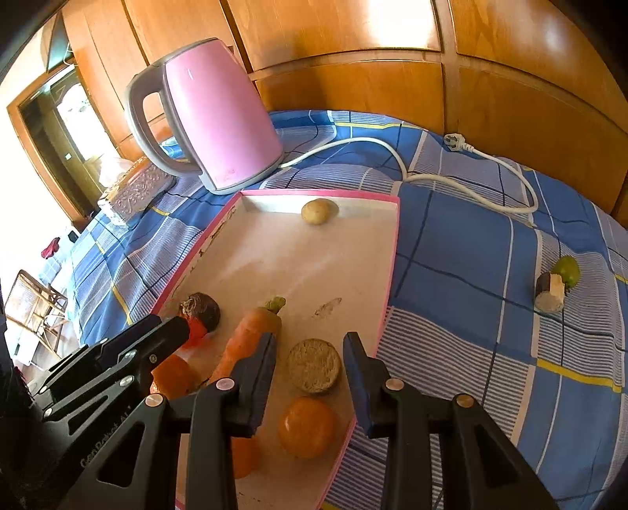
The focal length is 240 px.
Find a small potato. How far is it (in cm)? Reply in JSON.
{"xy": [317, 211], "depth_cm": 23.5}
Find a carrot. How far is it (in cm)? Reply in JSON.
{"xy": [262, 319], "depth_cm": 16.2}
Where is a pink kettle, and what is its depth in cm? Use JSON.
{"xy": [219, 121], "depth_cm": 25.7}
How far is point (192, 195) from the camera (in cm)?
38.5
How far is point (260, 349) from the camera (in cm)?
10.2
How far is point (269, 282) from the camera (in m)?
0.216
